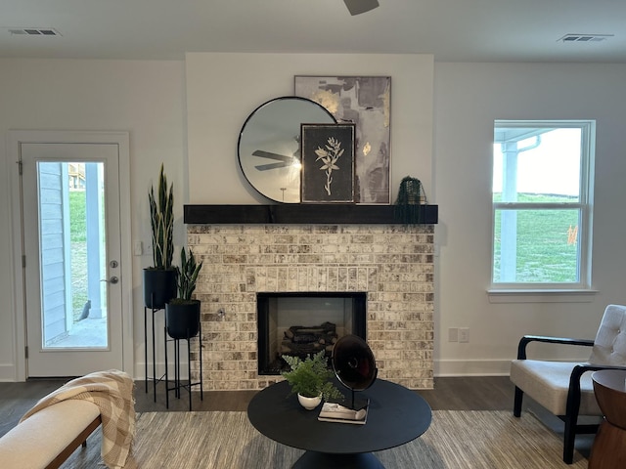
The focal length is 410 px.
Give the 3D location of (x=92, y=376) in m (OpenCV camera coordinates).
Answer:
(-1.16, 0.75, 2.18)

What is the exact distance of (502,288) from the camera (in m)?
3.68

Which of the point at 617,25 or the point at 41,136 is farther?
the point at 41,136

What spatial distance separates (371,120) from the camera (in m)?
3.36

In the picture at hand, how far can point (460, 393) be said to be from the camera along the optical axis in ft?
10.8

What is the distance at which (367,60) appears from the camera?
11.0 feet

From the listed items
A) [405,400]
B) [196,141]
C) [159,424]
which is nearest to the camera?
[405,400]

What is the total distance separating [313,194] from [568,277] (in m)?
2.45

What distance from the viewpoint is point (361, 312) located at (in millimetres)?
3455

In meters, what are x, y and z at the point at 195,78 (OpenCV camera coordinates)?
(-0.94, -1.25, 3.31)

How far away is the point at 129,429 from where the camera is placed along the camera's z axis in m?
2.13

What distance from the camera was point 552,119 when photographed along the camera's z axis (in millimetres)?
3598

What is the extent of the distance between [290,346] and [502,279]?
1979mm

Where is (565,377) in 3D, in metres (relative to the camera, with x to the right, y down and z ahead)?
(1.54, 0.87, 2.53)

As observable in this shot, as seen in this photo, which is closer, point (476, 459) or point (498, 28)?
point (476, 459)

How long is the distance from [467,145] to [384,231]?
1069 mm

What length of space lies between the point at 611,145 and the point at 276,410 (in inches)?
141

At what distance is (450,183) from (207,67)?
2231mm

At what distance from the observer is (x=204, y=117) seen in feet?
11.0

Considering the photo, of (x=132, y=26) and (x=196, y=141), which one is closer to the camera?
(x=132, y=26)

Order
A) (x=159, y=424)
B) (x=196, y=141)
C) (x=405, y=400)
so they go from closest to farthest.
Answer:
1. (x=405, y=400)
2. (x=159, y=424)
3. (x=196, y=141)

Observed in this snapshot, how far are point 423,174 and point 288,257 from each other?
1.30m

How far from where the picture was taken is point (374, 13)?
2.63 metres
